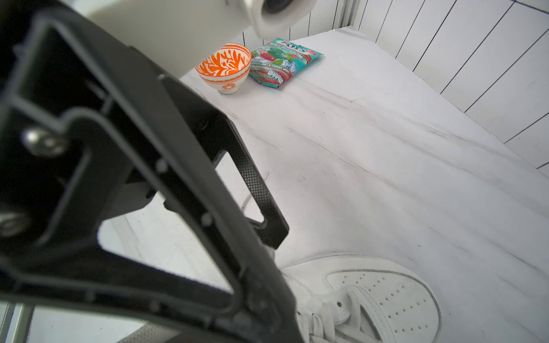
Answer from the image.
distance camera to pixel (x=465, y=296)	21.3 centimetres
dist the orange bowl @ (x=222, y=63) to pixel (x=431, y=247)	46.6 centimetres
pixel (x=395, y=274) → pixel (x=449, y=132) length	28.1 centimetres
d(pixel (x=412, y=153), pixel (x=311, y=145))	16.2 centimetres
